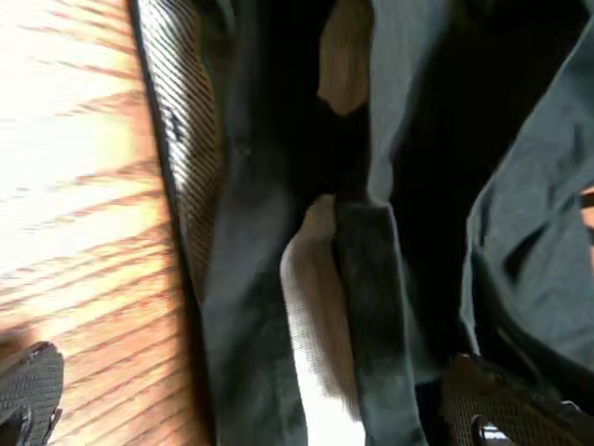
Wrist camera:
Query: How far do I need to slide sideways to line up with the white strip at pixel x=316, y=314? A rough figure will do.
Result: 21 mm right
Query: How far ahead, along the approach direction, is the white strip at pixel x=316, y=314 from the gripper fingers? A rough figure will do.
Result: 37 mm
